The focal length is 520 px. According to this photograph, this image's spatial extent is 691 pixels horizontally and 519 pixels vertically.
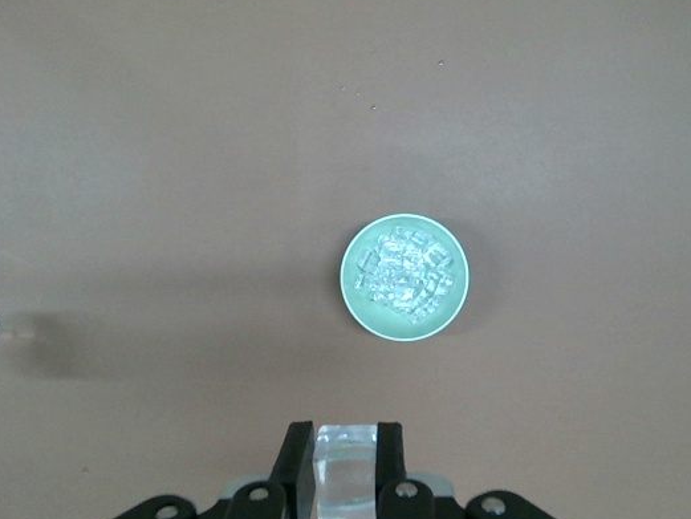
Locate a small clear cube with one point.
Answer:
[345,470]

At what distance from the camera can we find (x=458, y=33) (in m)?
0.556

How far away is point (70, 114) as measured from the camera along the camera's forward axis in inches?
23.88

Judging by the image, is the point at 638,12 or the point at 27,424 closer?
the point at 638,12

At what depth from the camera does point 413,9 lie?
21.99 inches

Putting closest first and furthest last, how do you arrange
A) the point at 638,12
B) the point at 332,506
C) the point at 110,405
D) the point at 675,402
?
the point at 332,506 → the point at 638,12 → the point at 675,402 → the point at 110,405

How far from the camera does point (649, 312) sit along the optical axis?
1.854 ft

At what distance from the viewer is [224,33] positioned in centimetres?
58.1

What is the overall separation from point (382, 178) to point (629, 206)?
0.280 meters

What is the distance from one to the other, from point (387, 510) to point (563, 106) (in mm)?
548

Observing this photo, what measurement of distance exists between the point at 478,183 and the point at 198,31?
0.357 m

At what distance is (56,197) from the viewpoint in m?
0.618

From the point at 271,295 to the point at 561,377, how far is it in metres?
0.353

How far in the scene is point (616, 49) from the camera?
0.541 m

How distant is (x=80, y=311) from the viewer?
630 mm

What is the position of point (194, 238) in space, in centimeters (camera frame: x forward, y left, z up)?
(60.7, 17.5, 2.5)

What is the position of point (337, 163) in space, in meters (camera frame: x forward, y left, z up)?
(0.584, 0.008, 0.108)

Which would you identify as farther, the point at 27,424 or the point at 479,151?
the point at 27,424
